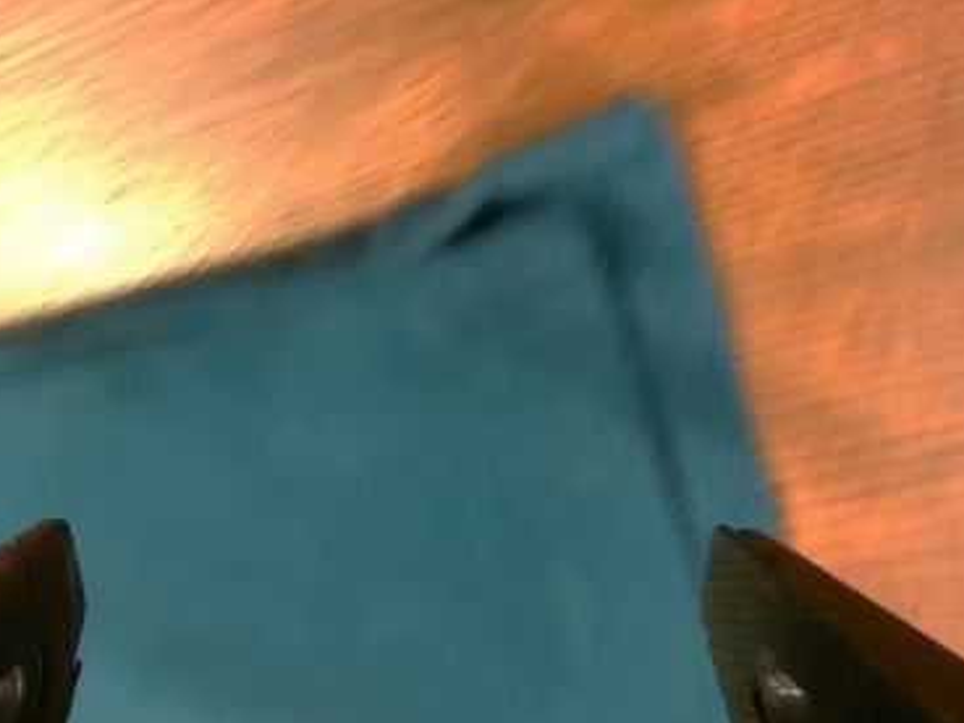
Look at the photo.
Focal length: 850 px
Query: What is the distance that the fingertips are from the blue cloth @ 381,444? Reply in plain English.
Result: That's about 65 mm.
